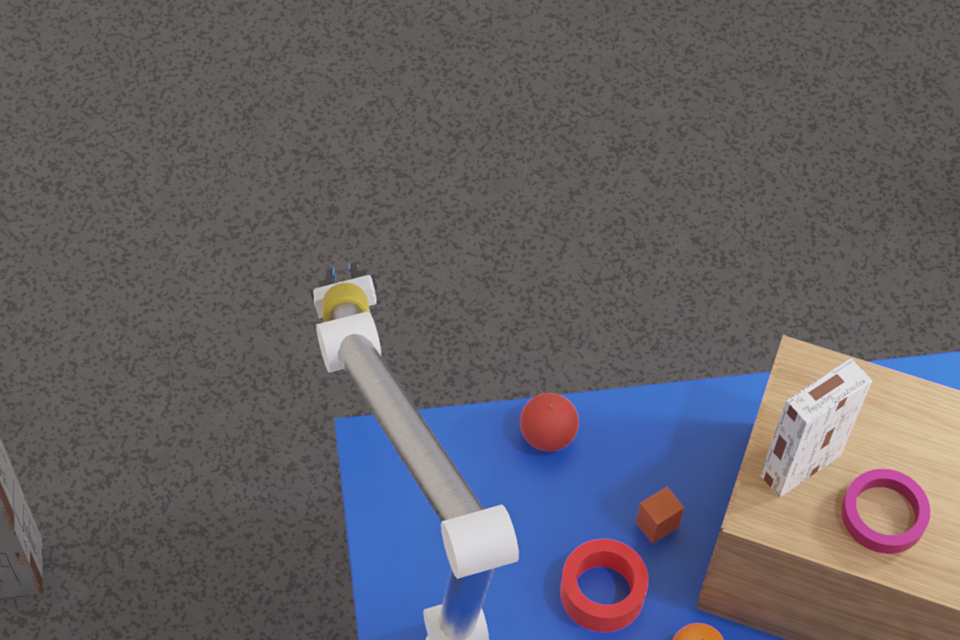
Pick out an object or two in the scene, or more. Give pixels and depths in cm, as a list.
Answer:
- box (815, 427): 205.9 cm

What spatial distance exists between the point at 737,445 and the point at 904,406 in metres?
0.298

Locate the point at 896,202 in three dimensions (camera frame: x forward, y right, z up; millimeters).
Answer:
(3713, 861, 243)

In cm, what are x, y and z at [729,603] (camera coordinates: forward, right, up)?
(231.1, 32.1, -36.5)

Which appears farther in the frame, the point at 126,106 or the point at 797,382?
the point at 126,106

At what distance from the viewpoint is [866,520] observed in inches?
85.50

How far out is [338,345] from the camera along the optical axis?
2.183 m

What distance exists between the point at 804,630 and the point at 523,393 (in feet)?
4.006

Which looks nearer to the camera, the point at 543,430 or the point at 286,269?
the point at 543,430

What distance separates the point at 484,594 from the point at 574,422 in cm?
46.4

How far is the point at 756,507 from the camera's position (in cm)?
217.7

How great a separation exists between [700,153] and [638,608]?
64.42 inches

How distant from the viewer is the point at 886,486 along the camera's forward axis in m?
2.193

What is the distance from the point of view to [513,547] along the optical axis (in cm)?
185.5

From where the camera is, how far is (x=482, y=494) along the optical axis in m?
2.438

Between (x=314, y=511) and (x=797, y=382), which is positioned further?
(x=314, y=511)

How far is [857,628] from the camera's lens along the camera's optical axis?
7.356 feet

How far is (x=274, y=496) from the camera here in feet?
10.871
